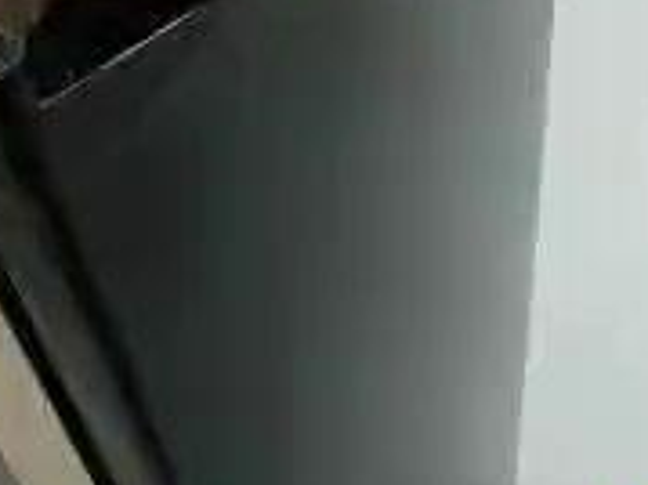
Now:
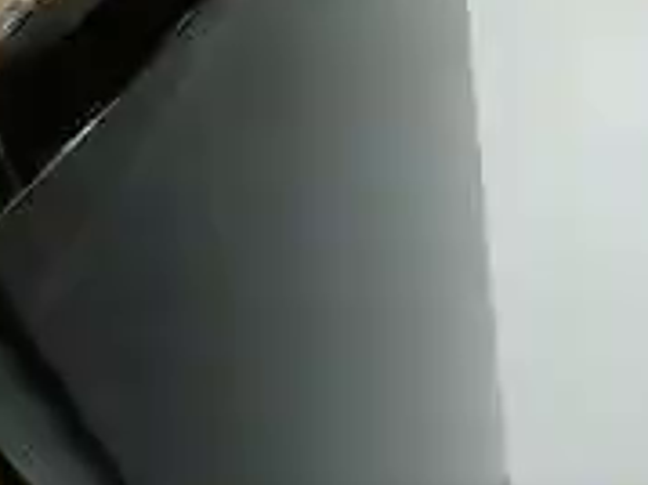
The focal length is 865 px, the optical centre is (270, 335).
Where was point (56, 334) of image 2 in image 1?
[85, 212]
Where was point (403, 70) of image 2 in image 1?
[468, 59]
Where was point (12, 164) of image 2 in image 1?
[74, 62]
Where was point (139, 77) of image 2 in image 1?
[198, 12]
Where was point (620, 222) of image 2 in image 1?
out of view
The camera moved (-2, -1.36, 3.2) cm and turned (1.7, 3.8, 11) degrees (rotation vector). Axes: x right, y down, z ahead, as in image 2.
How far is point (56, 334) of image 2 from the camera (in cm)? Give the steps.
Same point in image 1: (85, 212)
Lens distortion: small
Corrected for the turn = (85, 212) rotated by (-1.7, -3.8, -11) degrees = (7, 280)
Shift in y = 280 − 334 = -54 px
Pixels from centre = 280 − 335 = -55 px
Depth = (focal length × move down − pixels from centre × move ahead) ÷ shift = (865 × (-1.36) − (-55) × 3.2) ÷ (-54) = (-1176.4 − (-176)) ÷ (-54) = -1000.4 ÷ (-54) = 18.5 cm
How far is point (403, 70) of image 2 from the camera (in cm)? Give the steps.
Same point in image 1: (468, 59)
Lens distortion: small
Corrected for the turn = (468, 59) rotated by (-1.7, -3.8, -11) degrees = (355, 63)
Shift in x = 355 − 403 = -48 px
Pixels from centre = 355 − 270 = 85 px
Depth = (focal length × move right − pixels from centre × move ahead) ÷ shift = (865 × (-2) − 85 × 3.2) ÷ (-48) = (-1730 − 272) ÷ (-48) = -2002 ÷ (-48) = 41.7 cm
